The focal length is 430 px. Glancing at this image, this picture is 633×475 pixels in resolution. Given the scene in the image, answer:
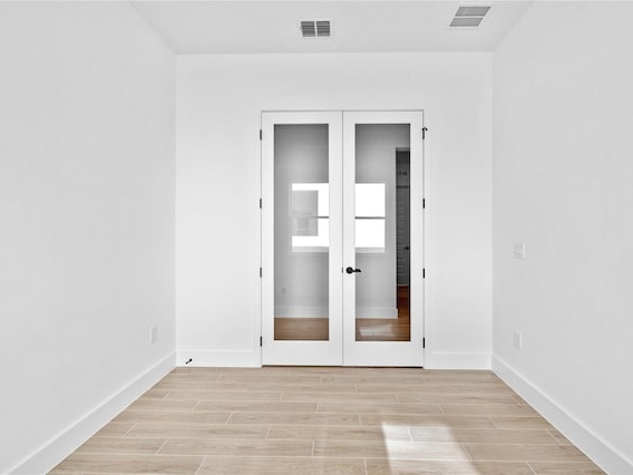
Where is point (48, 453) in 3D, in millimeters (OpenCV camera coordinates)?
(-1383, 1114, 2289)

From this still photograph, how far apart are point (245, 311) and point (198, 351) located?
57 centimetres

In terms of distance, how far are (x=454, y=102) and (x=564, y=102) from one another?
4.53 ft

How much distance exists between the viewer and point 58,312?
2.41m

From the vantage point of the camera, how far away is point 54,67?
7.79 feet

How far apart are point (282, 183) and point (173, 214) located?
1.05 meters

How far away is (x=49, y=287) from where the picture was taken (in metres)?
2.33

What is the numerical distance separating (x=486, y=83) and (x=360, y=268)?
2.07 metres

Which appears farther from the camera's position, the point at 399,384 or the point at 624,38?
the point at 399,384

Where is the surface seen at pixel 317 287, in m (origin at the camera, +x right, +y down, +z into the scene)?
(0.01, 0.46, 4.06)

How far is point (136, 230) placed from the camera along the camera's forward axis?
3315 millimetres

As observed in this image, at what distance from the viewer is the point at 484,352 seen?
12.9 ft

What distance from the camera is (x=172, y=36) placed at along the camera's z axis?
3.75 metres

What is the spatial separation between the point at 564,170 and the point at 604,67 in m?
0.63

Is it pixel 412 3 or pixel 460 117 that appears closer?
pixel 412 3

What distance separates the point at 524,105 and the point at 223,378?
3.29 meters

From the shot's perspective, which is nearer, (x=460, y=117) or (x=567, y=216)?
(x=567, y=216)

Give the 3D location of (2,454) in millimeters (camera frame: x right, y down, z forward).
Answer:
(-1412, 977, 2003)

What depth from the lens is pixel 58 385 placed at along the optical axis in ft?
7.90

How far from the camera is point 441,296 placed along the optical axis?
3964mm

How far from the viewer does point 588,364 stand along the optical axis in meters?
2.39

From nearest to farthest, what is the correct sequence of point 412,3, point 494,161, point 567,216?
1. point 567,216
2. point 412,3
3. point 494,161

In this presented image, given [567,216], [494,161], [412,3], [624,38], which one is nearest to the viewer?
[624,38]
